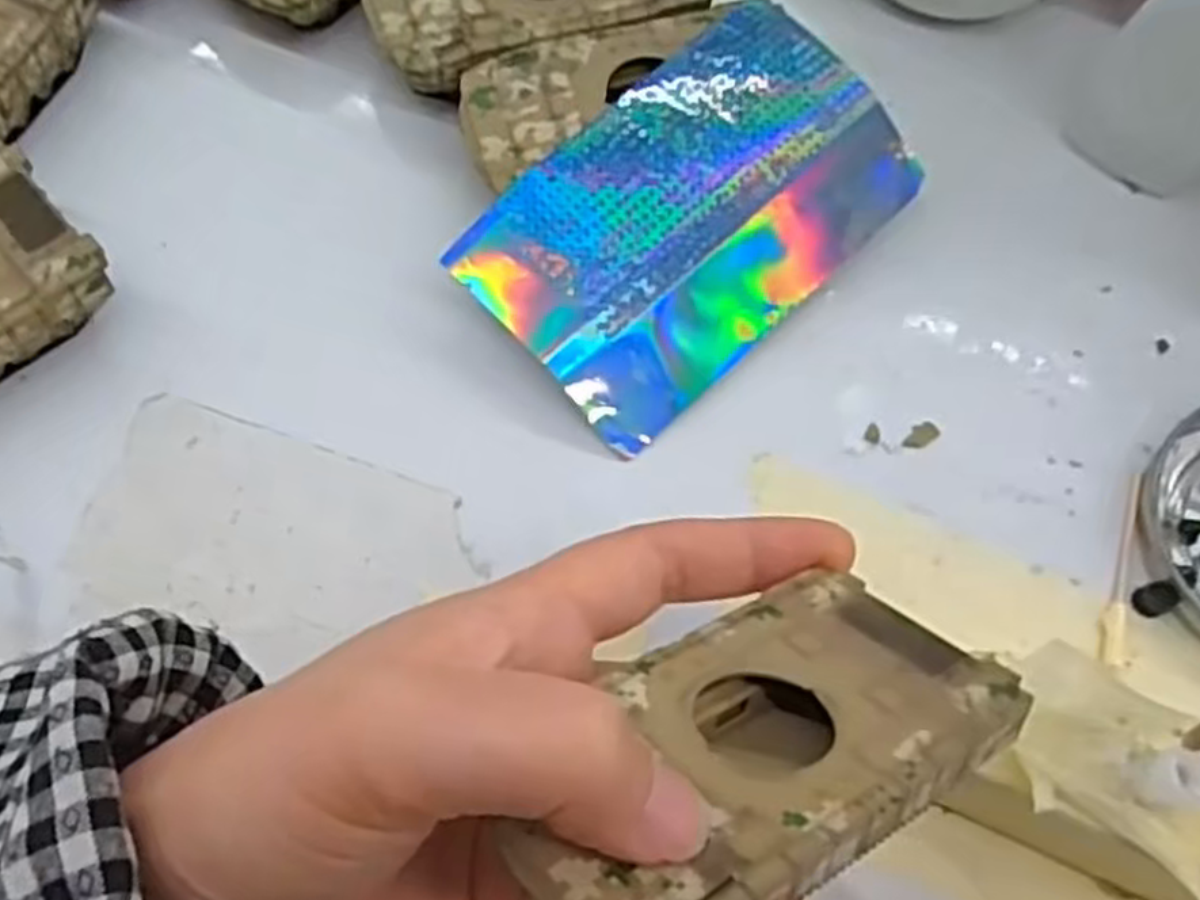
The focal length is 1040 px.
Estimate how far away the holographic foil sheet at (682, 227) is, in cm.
28.8
